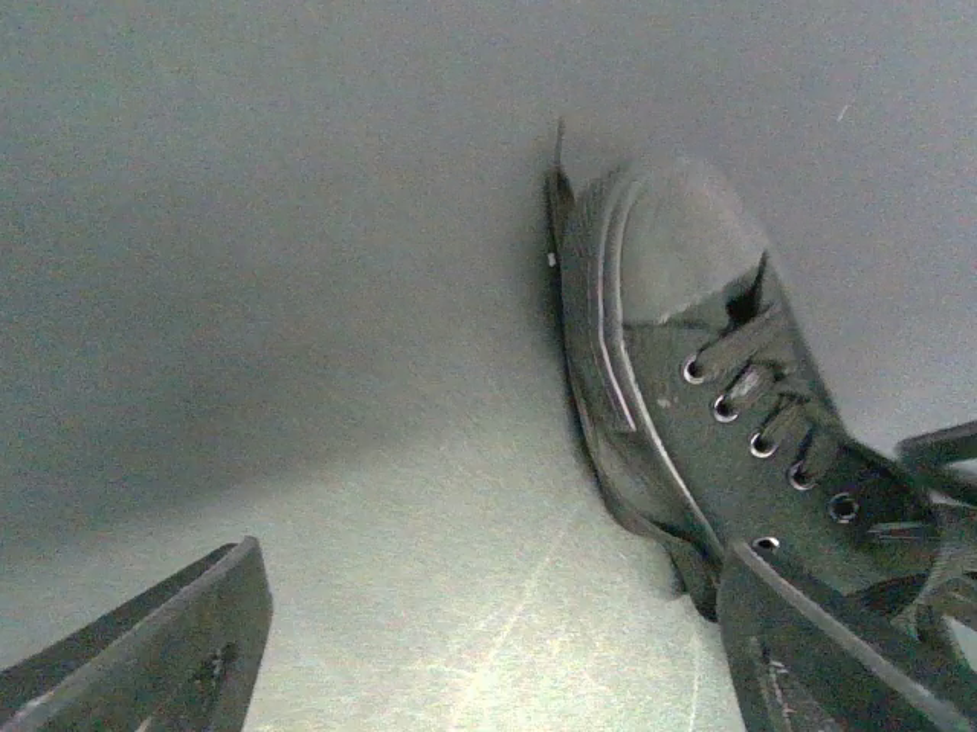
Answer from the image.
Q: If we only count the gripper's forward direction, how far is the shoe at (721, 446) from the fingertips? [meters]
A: 0.092 m along the approach axis.
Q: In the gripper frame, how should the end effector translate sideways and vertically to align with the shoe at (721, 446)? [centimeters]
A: Move the gripper 7.2 cm to the right and 3.3 cm down.
